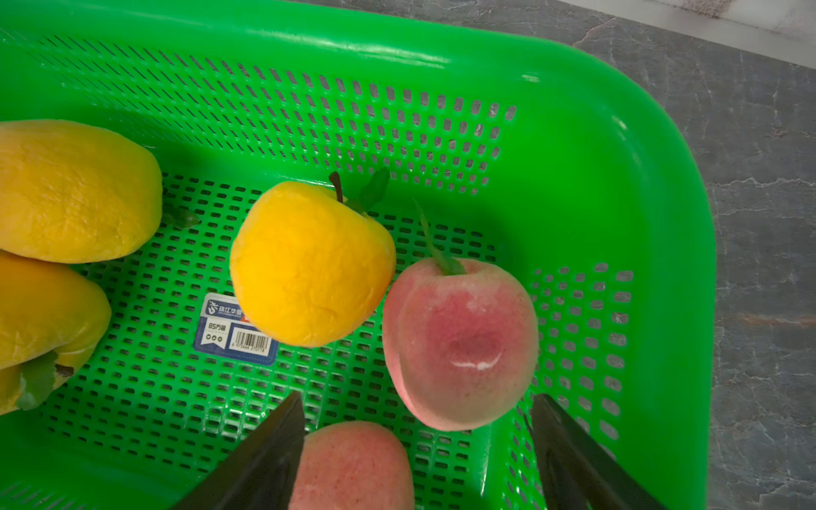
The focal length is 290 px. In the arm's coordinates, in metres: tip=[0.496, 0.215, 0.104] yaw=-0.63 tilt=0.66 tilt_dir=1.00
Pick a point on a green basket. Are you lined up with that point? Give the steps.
Green basket: at (542, 160)
Going straight down, the gripper lands at: (419, 365)
Gap right in the image ~ 0.054 m
Gap up in the image ~ 0.091 m
Image right, in the arm's axes = (cos(yaw), sin(yaw)) = (cos(-0.63), sin(-0.63)) = (0.808, -0.589)
Image up, in the arm's axes = (-sin(yaw), cos(yaw)) = (0.589, 0.808)
Move = gap right * image right + gap up * image up = 0.054 * (0.808, -0.589) + 0.091 * (0.589, 0.808) = (0.097, 0.042) m
New position = tip + move = (0.496, 0.215) + (0.097, 0.042) = (0.593, 0.257) m
Distance to move = sqrt(0.097**2 + 0.042**2) = 0.106 m
Lined up (within 0.02 m)? 0.106 >= 0.02, so no
